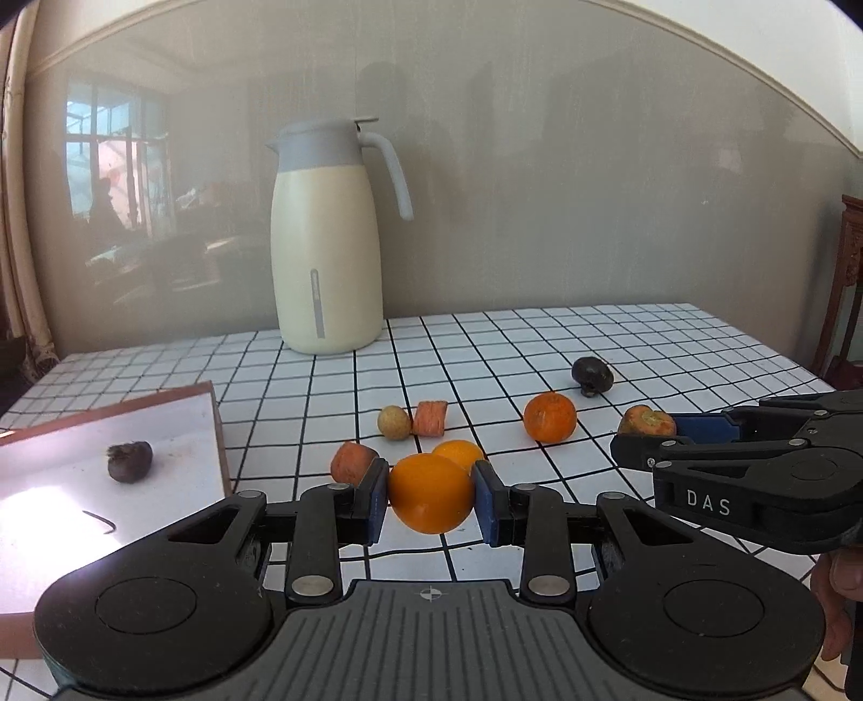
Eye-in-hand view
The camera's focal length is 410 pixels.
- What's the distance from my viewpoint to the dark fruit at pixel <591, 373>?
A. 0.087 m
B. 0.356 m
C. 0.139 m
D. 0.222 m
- B
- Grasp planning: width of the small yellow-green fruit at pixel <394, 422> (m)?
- 0.026 m.
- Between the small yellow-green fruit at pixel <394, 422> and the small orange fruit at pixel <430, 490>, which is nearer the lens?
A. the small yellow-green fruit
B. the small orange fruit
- B
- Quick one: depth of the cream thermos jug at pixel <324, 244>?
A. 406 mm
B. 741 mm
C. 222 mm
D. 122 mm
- A
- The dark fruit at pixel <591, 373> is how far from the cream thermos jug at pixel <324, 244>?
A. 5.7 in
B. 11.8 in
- B
